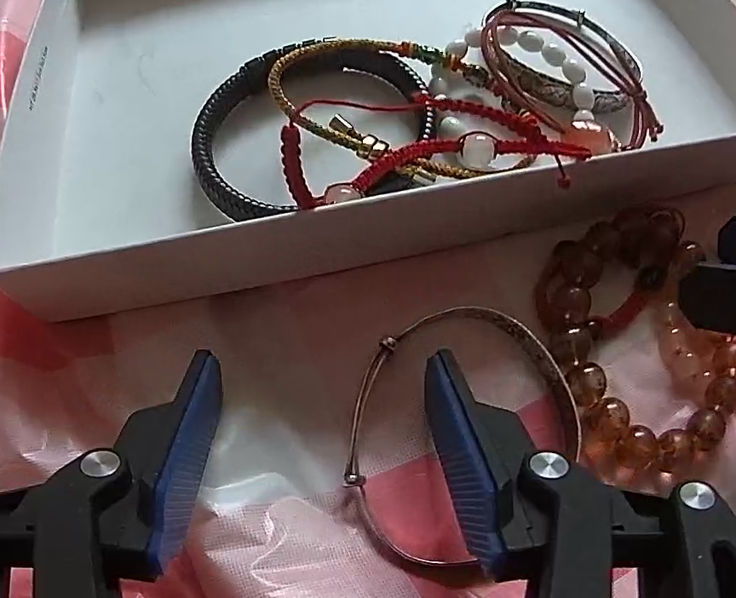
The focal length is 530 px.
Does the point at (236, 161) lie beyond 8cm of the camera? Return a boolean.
True
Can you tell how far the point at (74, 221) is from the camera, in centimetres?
About 15.2cm
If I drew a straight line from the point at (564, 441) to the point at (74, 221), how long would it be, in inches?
About 6.3in
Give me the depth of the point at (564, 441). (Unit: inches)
About 5.0in
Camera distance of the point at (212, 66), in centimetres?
About 17.9cm
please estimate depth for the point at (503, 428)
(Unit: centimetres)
About 9.4cm
